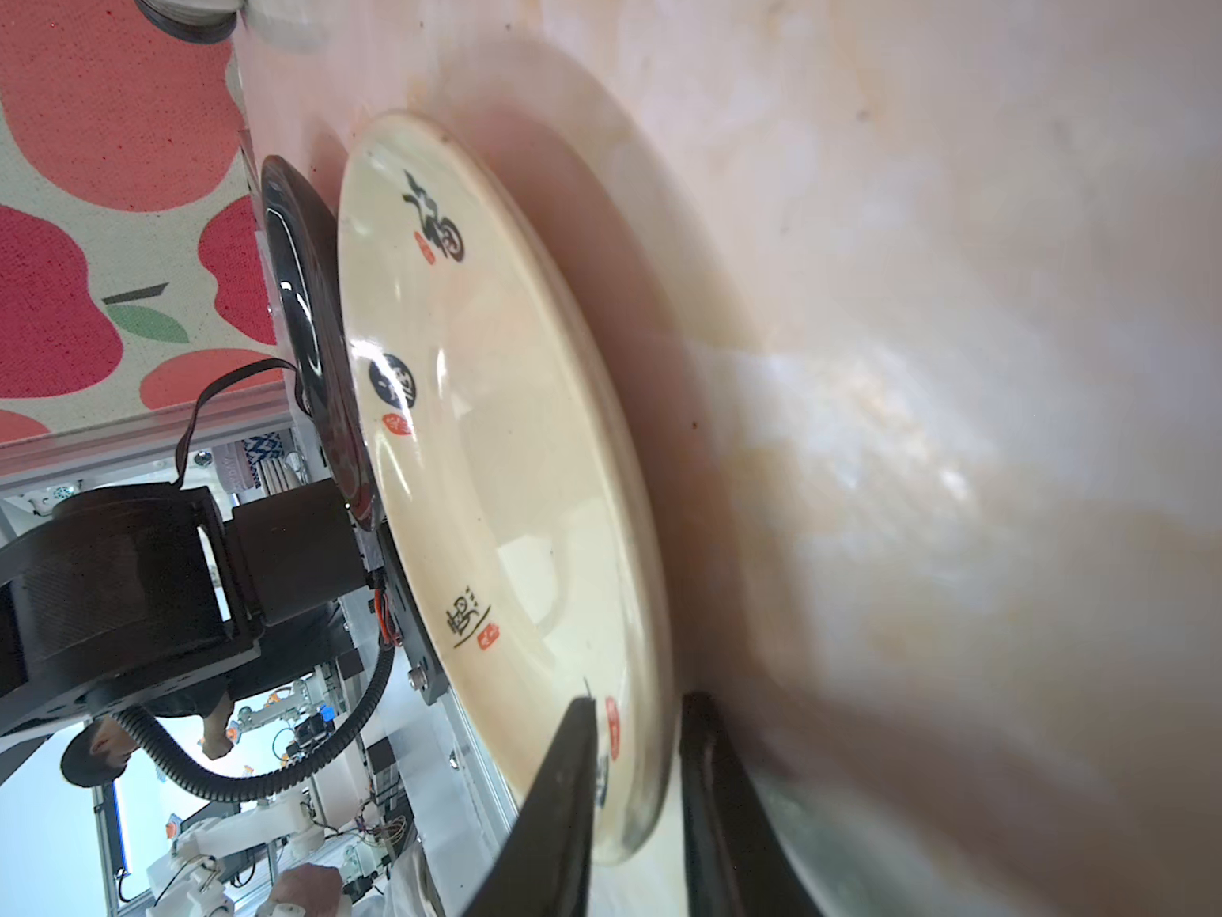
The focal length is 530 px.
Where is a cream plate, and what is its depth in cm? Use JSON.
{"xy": [498, 444], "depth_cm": 13.3}
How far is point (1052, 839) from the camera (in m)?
0.051
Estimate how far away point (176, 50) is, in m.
0.362
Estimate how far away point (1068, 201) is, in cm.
3.9
